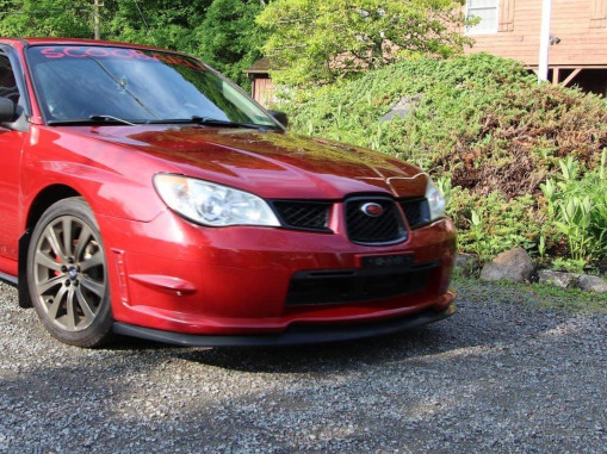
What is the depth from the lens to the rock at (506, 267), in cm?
609.0
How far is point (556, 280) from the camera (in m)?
5.980
